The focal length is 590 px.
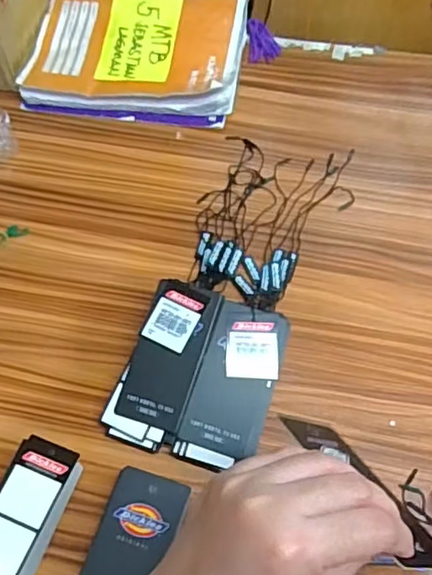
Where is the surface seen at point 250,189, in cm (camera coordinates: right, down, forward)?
(3.0, -8.6, 54.2)

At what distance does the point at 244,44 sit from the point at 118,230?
0.830ft

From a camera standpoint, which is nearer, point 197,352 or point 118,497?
point 118,497

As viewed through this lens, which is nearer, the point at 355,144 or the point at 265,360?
the point at 265,360

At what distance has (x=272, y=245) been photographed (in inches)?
19.99

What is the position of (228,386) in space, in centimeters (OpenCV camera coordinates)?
(0.9, 7.2, 42.5)

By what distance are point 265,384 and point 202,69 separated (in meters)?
0.333

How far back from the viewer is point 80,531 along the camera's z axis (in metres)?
0.395

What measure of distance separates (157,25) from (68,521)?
486 millimetres

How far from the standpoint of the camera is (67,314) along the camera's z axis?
482 mm

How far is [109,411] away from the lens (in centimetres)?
42.6

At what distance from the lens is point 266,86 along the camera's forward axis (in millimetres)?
613

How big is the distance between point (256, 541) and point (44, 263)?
0.355 m

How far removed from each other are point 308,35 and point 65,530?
536 millimetres

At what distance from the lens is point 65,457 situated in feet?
1.247

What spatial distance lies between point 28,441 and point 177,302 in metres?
0.146

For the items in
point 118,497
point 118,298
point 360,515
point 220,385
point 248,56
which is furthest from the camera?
point 248,56

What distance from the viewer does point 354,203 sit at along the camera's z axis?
20.85 inches

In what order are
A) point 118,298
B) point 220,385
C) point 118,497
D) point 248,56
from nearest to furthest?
point 118,497
point 220,385
point 118,298
point 248,56

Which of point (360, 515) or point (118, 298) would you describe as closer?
point (360, 515)

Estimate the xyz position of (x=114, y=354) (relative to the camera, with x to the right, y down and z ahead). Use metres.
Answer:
(-0.080, 0.053, 0.464)

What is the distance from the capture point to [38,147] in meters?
0.571

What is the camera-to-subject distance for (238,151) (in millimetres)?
564
